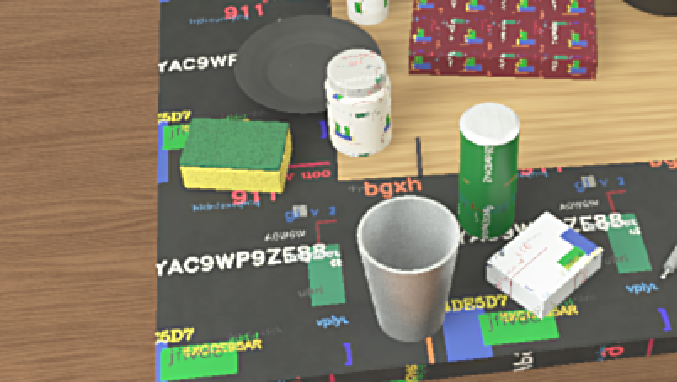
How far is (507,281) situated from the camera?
112.9 centimetres

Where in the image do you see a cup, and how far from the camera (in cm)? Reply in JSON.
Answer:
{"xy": [410, 248], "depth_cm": 111.6}

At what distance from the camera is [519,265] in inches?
44.49

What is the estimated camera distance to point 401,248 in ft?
3.661

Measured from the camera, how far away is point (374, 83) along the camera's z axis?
1204 millimetres

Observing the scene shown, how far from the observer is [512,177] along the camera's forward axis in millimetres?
1136

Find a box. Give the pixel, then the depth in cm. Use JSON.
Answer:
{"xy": [544, 265], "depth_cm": 112.8}

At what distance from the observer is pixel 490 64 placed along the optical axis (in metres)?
1.329

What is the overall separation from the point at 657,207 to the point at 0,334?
1.407 m

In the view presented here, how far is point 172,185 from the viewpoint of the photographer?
1261 mm

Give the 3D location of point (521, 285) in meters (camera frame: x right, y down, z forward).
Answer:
(0.163, 0.084, 1.115)

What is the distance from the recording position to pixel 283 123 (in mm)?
1260

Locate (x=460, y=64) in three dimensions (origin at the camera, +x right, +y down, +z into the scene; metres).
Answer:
(0.129, -0.133, 1.334)
